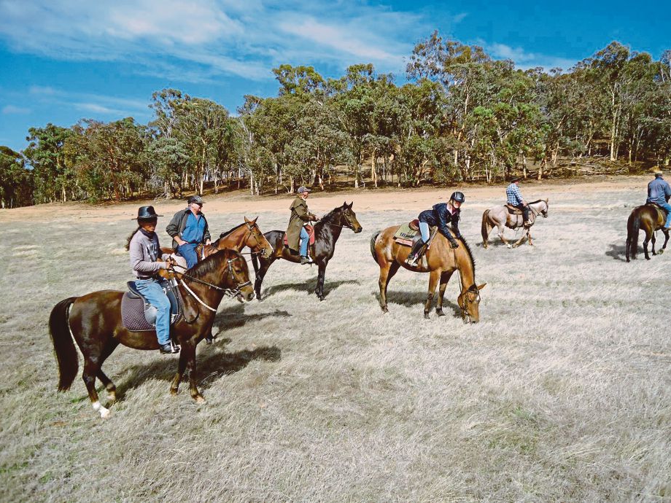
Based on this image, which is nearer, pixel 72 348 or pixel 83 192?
pixel 72 348

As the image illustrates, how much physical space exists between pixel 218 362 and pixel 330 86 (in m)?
67.7

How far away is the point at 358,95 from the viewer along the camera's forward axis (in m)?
44.9

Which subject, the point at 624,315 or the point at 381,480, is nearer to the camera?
the point at 381,480

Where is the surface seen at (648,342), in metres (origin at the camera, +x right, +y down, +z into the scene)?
(5.61, 1.64, 6.34)

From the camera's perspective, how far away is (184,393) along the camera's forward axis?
5.28 m

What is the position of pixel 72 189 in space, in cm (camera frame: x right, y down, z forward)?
(-5048, -1184, 6782)

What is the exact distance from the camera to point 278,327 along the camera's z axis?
779 centimetres

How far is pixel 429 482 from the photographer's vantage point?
367 centimetres

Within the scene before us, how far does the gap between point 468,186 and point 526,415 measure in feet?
150

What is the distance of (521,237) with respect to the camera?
53.8 feet

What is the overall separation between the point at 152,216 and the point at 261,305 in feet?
16.5

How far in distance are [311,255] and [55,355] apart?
620cm

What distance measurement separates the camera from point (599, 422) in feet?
14.6

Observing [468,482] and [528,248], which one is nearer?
[468,482]

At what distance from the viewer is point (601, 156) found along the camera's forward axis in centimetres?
5564

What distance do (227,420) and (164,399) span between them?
1137 mm

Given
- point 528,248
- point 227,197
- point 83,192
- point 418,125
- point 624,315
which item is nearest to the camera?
point 624,315

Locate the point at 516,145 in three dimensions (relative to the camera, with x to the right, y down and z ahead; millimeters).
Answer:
(21737, -12736, 42427)

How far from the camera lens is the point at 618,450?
3994 millimetres

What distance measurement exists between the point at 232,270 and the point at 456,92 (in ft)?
168

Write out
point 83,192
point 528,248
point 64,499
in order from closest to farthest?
point 64,499
point 528,248
point 83,192

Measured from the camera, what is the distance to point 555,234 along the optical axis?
55.0 feet
